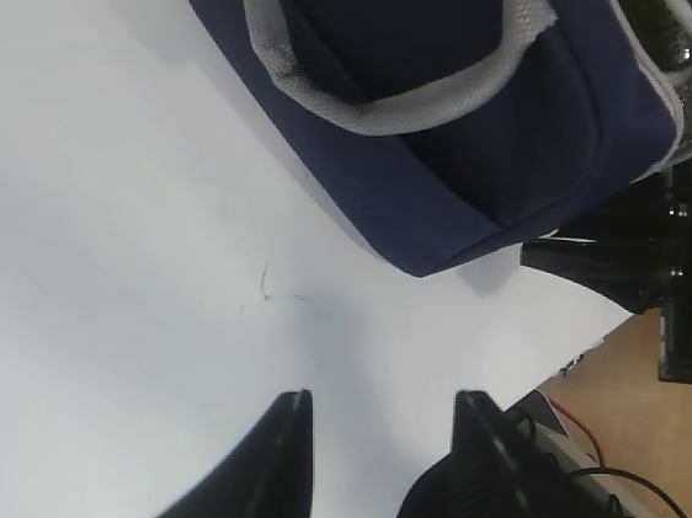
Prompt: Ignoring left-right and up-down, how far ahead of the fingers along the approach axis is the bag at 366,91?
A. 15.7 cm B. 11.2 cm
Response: A

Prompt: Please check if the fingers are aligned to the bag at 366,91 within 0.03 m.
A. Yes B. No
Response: B

